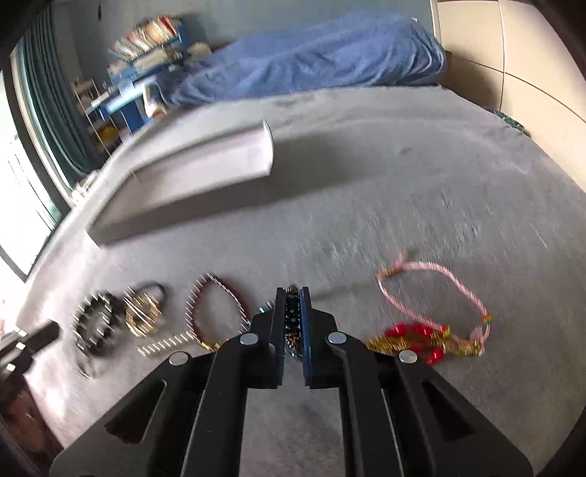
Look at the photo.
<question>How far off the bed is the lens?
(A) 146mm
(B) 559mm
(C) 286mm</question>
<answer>A</answer>
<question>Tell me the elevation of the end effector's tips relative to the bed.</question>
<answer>28mm.</answer>
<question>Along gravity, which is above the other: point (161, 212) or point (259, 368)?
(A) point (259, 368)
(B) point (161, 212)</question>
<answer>A</answer>
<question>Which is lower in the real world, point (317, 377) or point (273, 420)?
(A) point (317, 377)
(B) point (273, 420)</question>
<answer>B</answer>
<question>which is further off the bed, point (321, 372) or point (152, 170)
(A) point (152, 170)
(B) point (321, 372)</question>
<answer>B</answer>
